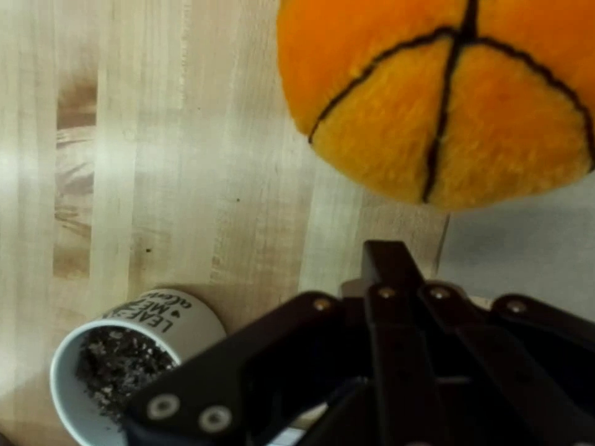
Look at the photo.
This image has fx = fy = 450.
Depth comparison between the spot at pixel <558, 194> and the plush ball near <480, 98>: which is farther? the spot at pixel <558, 194>
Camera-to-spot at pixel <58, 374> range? around 237mm
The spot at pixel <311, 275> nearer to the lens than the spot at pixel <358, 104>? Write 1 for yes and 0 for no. 0
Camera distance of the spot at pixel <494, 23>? around 116mm
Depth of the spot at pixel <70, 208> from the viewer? around 280mm
